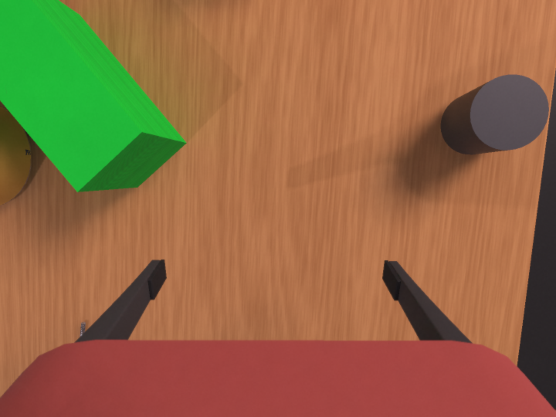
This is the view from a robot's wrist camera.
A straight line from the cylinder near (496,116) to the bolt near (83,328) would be twenty-nine centimetres long.
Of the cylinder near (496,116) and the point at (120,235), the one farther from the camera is the point at (120,235).
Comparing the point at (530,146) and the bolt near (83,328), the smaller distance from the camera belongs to the point at (530,146).
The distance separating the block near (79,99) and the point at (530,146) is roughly twenty-six centimetres.
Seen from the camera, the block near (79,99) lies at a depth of seventeen centimetres.
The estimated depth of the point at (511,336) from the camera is twenty-three centimetres.
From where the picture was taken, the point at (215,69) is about twenty-three centimetres away.
